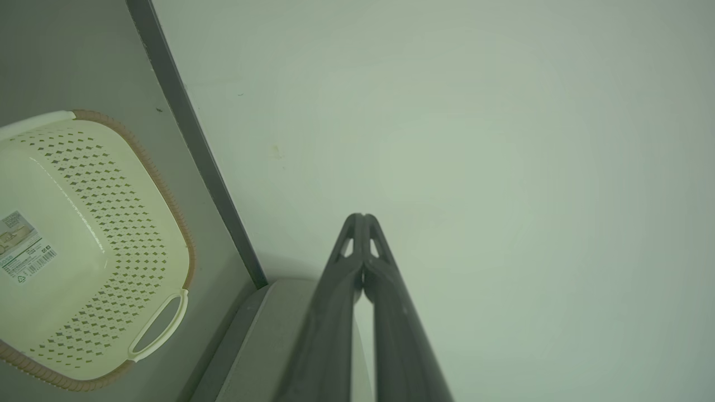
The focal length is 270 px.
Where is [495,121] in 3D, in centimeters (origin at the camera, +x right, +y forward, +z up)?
(26.1, 52.0, 18.2)

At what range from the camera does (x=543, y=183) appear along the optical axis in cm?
56.7

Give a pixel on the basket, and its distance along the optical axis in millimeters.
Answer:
(84,252), 408 millimeters

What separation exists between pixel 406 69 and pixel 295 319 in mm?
630

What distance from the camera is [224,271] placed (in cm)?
73.0

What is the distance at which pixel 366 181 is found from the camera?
62.8 centimetres

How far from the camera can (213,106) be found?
1.878 feet

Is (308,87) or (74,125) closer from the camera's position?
(74,125)

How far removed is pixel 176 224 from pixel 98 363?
0.210m

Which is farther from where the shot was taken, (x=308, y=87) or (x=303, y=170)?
(x=303, y=170)

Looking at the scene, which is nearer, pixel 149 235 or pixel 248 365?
pixel 149 235

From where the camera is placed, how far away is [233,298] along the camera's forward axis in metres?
0.759

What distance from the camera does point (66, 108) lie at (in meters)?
0.383

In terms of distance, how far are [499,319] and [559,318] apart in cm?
16.5

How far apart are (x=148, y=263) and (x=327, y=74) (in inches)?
18.53

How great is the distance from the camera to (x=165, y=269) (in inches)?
17.65

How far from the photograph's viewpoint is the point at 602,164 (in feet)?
1.728

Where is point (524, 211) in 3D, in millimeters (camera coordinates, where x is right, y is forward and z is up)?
(370, 608, 10)
